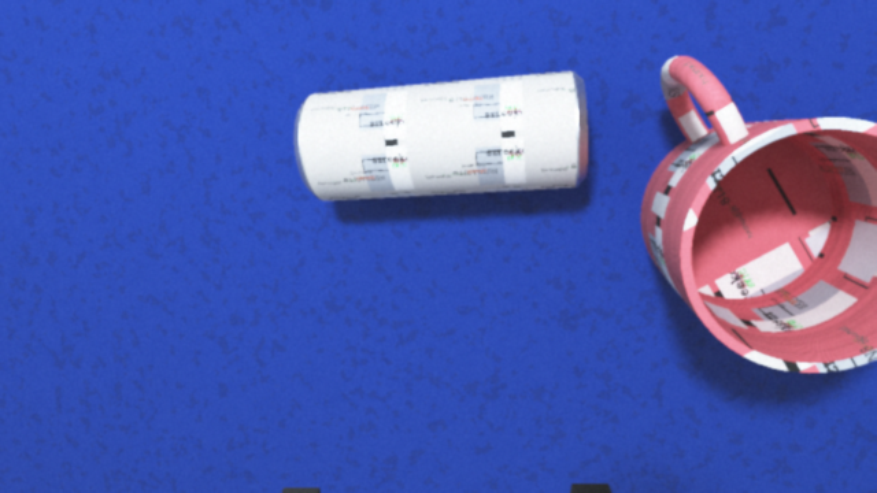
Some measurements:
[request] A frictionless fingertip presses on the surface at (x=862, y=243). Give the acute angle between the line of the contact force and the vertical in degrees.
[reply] about 90°
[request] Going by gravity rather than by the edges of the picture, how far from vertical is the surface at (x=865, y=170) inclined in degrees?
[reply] about 0°
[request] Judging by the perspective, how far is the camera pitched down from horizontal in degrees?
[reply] about 76°
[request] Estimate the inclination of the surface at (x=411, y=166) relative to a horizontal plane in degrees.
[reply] about 25°
